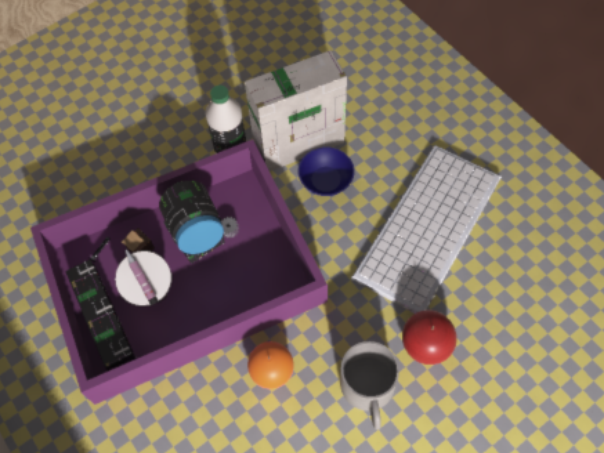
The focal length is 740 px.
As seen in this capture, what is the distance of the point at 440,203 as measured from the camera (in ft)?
4.197

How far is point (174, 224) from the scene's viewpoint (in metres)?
1.168

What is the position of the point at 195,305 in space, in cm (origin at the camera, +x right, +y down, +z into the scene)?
(-17.6, 13.1, 122.2)

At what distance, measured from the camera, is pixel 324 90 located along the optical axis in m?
1.192

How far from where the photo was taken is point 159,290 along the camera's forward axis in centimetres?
119.9

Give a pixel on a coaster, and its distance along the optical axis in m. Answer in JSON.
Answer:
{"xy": [152, 274], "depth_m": 1.194}

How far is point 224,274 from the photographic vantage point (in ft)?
4.087

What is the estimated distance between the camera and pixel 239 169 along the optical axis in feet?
4.325

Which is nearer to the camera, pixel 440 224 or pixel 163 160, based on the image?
pixel 440 224

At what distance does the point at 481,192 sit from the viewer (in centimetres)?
128.7

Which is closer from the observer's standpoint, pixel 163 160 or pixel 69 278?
pixel 69 278

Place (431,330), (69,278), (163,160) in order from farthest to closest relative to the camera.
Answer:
(163,160), (69,278), (431,330)

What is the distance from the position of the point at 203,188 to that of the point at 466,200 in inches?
17.74

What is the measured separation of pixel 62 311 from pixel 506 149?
81.4 cm

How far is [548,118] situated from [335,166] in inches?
42.98

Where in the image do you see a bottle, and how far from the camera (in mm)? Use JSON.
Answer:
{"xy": [224, 120], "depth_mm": 1236}

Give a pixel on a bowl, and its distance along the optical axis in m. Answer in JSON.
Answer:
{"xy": [326, 171], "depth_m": 1.329}

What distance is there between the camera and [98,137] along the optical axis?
1382mm

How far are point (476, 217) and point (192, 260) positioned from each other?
0.488m

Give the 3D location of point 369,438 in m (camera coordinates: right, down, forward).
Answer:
(0.101, 0.317, 1.123)
